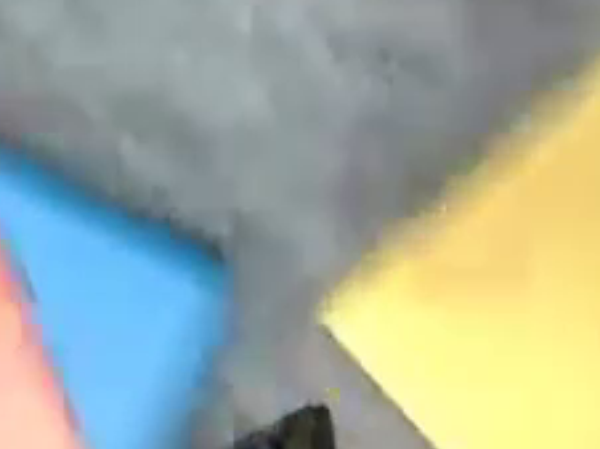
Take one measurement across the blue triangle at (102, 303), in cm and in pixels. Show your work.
Physical span ≈ 2.3 cm
Endpoints: (40, 330), (216, 256)
Apparent span = sqrt((216 - 40)^2 + (330 - 256)^2) = 191 px
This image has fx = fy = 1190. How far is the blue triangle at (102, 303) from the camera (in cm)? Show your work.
Depth = focal length * physical span / apparent span = 1190 * 2.3 / 191 = 14.3 cm
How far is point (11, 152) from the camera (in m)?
0.151
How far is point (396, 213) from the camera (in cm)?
15.0
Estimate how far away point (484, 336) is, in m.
0.144
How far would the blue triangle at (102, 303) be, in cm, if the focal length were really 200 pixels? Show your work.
Depth = focal length * physical span / apparent span = 200 * 2.3 / 191 = 2.4 cm
